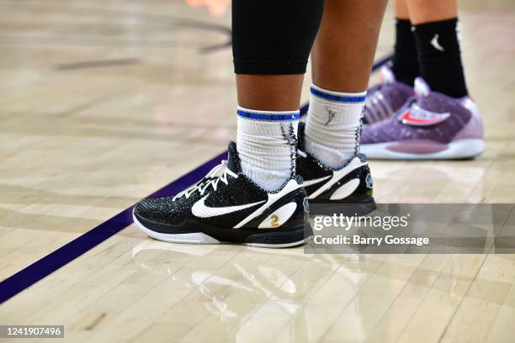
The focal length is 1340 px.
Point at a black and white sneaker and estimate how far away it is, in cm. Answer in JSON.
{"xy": [229, 211], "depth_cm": 218.1}
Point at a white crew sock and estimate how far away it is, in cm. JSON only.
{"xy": [268, 145], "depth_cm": 215.3}
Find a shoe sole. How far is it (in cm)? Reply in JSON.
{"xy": [253, 239], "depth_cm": 219.3}
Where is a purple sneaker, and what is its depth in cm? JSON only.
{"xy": [427, 129], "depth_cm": 276.0}
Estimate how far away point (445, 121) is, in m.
2.752
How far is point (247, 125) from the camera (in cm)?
214.2
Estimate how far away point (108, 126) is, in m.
3.025
